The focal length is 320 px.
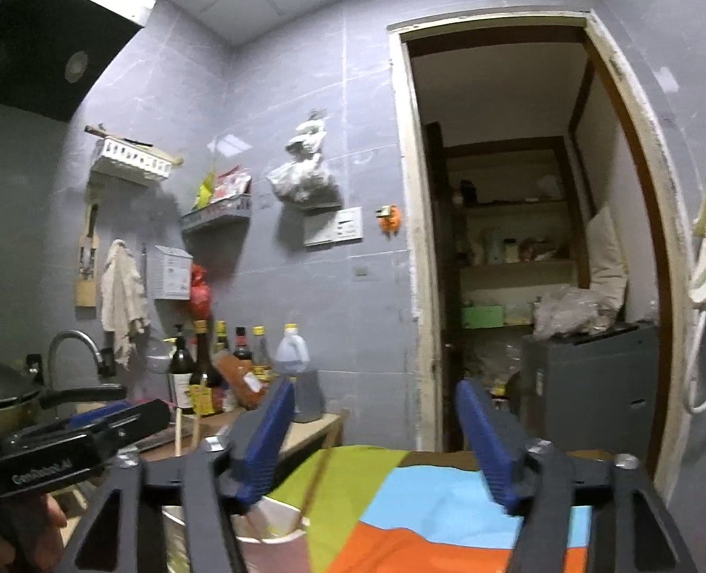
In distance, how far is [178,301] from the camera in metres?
0.940

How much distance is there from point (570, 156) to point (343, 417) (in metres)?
1.985

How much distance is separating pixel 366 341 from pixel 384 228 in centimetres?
28.6

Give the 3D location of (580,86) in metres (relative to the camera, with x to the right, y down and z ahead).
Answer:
(1.146, -1.061, 1.086)

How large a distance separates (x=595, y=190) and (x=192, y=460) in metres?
1.944

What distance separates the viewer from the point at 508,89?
1.428 meters

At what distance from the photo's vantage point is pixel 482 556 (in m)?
0.221

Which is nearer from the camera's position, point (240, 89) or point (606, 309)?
point (606, 309)

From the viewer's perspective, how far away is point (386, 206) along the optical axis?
773 millimetres

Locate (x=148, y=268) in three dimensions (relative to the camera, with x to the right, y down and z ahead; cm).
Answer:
(-63.8, -6.1, 84.5)

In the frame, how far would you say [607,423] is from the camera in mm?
777

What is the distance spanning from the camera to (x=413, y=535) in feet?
0.891

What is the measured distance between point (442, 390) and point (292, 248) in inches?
22.19

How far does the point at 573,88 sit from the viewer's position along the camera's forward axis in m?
1.162

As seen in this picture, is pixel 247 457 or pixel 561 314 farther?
pixel 561 314

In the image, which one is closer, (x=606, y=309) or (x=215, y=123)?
(x=606, y=309)

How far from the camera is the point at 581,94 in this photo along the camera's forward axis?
1.101m

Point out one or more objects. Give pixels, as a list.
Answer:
- pink cup (278, 570)
